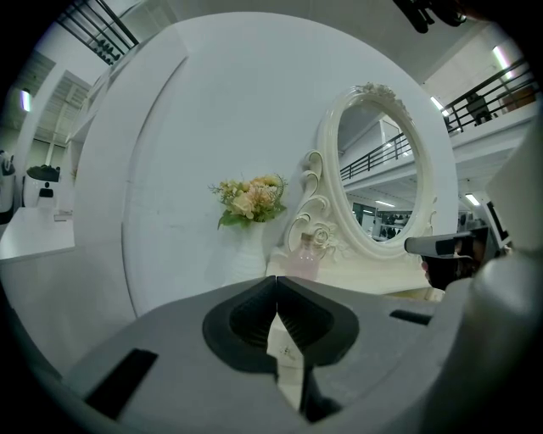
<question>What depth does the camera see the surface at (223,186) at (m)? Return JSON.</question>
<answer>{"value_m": 0.316}</answer>
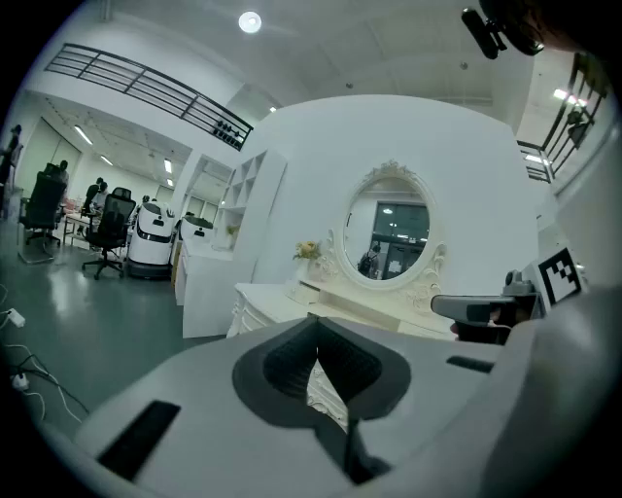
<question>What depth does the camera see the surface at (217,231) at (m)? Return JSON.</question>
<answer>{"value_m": 1.620}</answer>
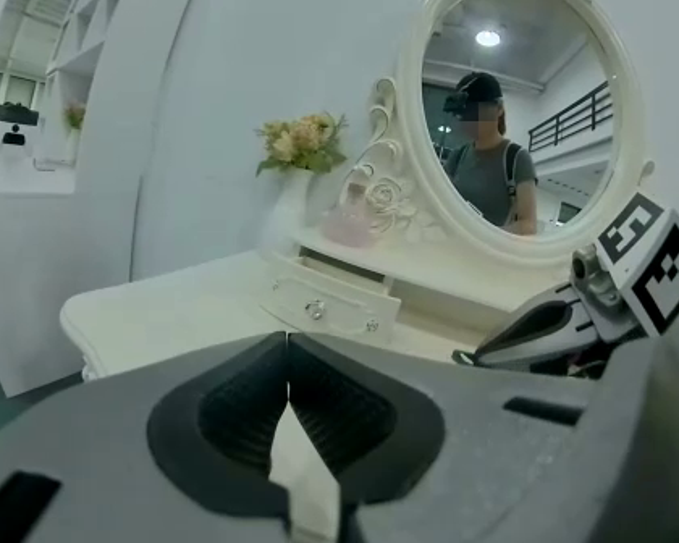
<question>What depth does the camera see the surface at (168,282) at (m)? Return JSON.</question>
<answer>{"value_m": 0.285}</answer>
